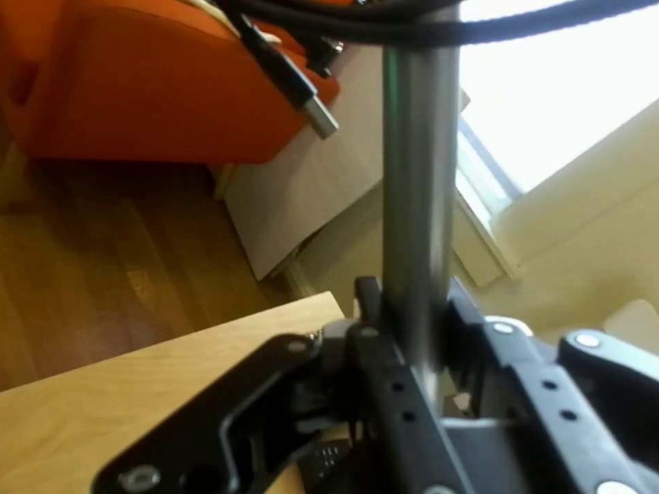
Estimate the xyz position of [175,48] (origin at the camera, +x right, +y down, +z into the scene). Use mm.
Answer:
(-288, -371, 936)

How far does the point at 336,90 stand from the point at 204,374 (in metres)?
0.99

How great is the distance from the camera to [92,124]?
1028 millimetres

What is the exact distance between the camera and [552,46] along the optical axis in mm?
1105

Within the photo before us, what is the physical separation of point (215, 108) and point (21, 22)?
0.40m

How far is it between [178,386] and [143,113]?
77.2 cm

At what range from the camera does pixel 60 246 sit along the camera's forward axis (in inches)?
49.86

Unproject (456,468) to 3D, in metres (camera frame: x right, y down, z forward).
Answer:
(0.019, 0.033, 0.075)

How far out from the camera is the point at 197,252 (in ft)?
5.01

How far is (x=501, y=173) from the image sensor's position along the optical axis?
1.19 m

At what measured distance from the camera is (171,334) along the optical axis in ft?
4.42

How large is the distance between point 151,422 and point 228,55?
0.79m

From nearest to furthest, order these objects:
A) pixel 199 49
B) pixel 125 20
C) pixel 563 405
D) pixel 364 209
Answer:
pixel 563 405
pixel 125 20
pixel 199 49
pixel 364 209

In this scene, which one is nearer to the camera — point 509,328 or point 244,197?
point 509,328

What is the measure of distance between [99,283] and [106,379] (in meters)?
0.95

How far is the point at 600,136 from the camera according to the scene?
106.5 centimetres

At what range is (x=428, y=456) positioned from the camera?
0.255ft

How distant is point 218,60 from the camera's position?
1015mm

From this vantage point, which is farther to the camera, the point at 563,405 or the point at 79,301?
the point at 79,301

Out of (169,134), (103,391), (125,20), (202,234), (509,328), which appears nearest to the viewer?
(509,328)

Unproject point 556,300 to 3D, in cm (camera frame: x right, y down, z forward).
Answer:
(50.0, 11.9, 112.2)

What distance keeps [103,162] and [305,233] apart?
63.6cm

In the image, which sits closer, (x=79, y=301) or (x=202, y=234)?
(x=79, y=301)
